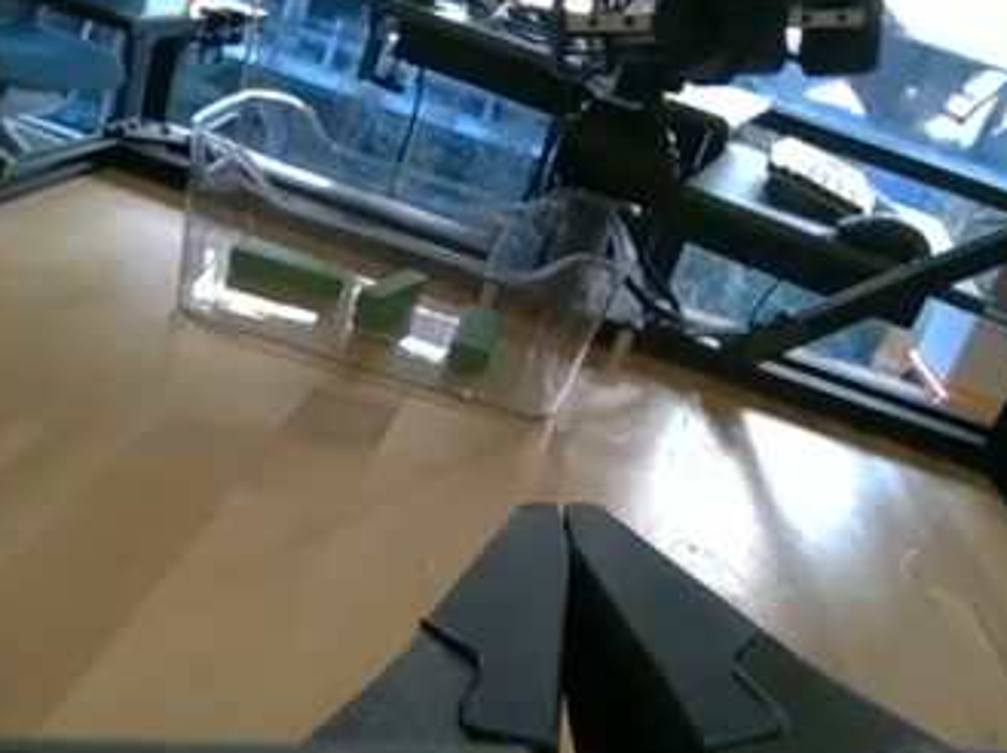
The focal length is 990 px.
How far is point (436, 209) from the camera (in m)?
0.597
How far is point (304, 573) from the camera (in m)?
0.393
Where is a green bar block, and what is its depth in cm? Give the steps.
Pixel: (387, 298)
Endpoints: (357, 320), (423, 288)
Apparent size = sqrt((423 - 357)**2 + (320 - 288)**2) = 73 px
True size ~ 4.3 cm
Depth = focal length * true size / apparent size = 990 * 4.3 / 73 = 58.3 cm
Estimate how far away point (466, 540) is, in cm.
45.6
